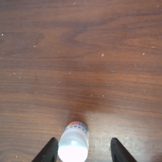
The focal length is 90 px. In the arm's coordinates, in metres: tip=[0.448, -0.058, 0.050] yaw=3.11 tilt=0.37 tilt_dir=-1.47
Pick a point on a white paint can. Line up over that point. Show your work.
White paint can: at (73, 141)
Where the gripper would land: (84, 126)
Error right in the image ≈ -0.010 m
Error up in the image ≈ -0.006 m
Image right, in the arm's axes = (cos(yaw), sin(yaw)) = (cos(3.11), sin(3.11)) = (-1.000, 0.032)
Image up, in the arm's axes = (-sin(yaw), cos(yaw)) = (-0.032, -1.000)
Move = error right · image right + error up · image up = -0.010 · (-1.000, 0.032) + (-0.006) · (-0.032, -1.000) = (0.010, 0.006) m
New position = tip + move = (0.448, -0.058) + (0.010, 0.006) = (0.458, -0.052) m
Distance to move = √(0.010² + 0.006²) = 0.012 m
Lined up before moving (within 0.02 m)? 0.012 < 0.02, so yes
